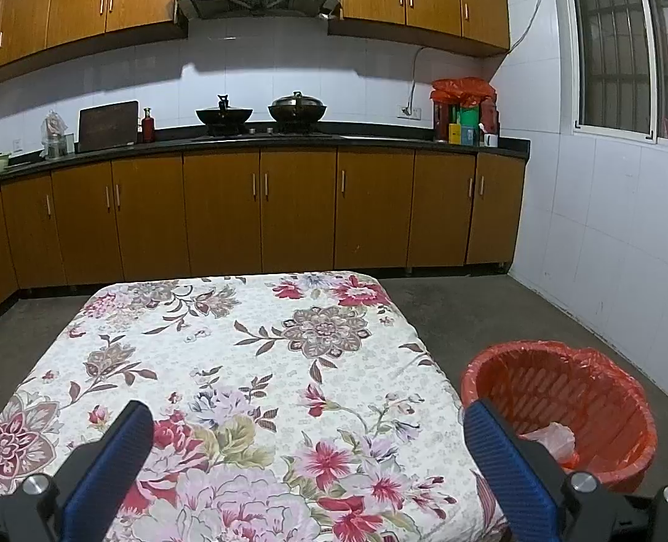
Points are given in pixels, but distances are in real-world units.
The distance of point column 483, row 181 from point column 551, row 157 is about 44 cm.
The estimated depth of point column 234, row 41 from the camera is 198 cm.
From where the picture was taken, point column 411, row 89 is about 229 cm away.
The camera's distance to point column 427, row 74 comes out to 227 cm.
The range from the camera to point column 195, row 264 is 185 cm.
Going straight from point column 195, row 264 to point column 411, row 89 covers 176 cm.
